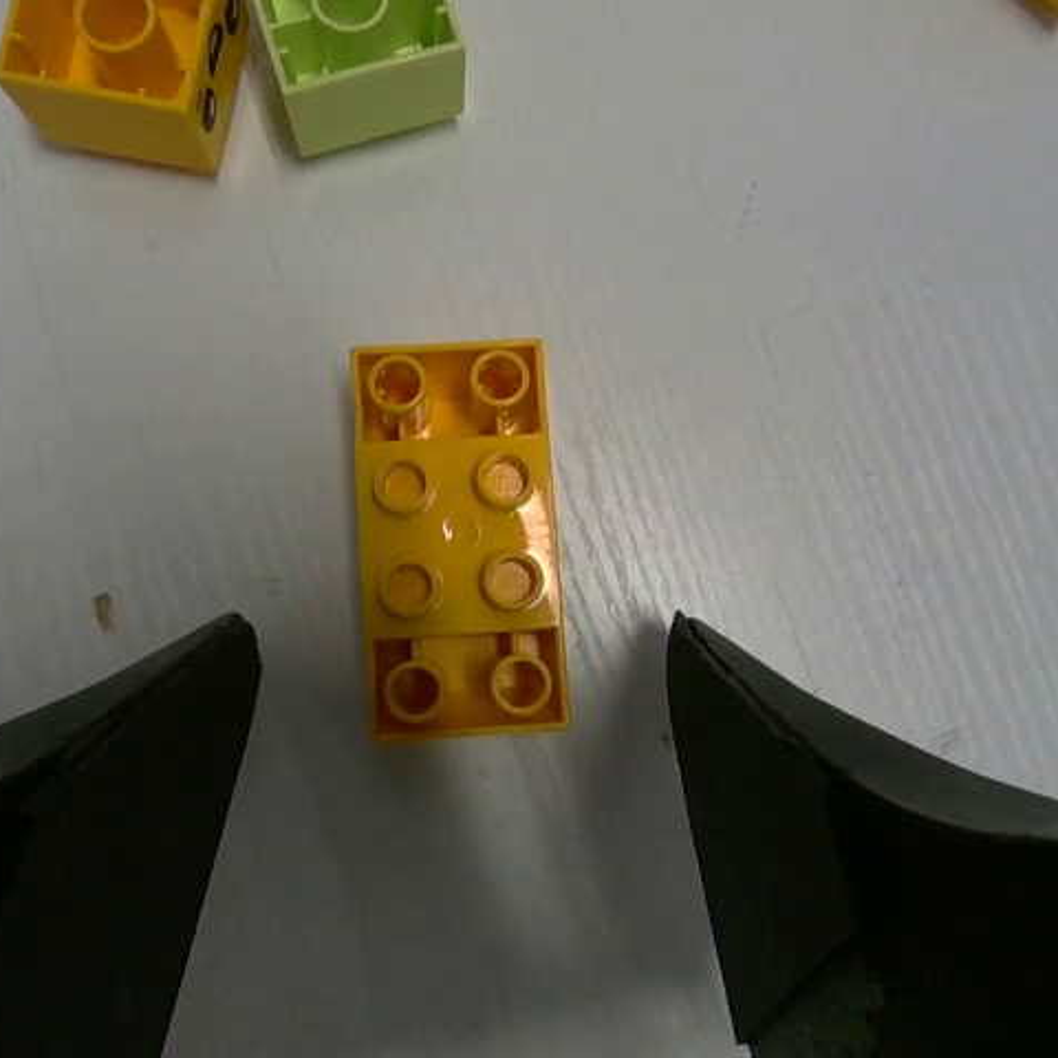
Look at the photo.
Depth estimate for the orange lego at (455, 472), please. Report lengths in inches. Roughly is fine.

It's 5 in away.

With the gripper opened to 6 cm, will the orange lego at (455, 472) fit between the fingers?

Yes.

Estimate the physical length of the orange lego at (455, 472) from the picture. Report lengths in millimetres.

62 mm, roughly.

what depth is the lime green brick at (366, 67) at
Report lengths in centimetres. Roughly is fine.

14 cm or so.

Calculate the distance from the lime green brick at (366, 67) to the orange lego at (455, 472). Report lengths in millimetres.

Estimated: 70 mm.

